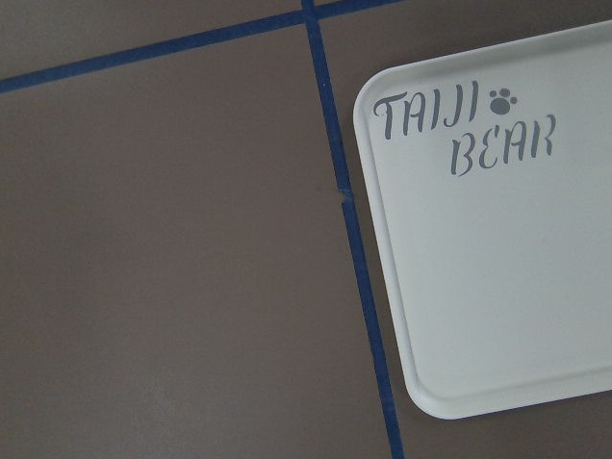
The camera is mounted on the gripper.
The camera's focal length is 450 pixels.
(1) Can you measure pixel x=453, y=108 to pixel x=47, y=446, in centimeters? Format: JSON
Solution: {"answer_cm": 42.4}
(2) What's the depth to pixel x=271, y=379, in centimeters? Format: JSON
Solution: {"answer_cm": 35.7}
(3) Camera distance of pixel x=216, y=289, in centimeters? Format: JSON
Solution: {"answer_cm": 35.3}
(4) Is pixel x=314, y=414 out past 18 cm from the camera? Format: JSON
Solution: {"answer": true}
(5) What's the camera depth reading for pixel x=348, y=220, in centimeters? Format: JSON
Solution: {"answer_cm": 34.4}
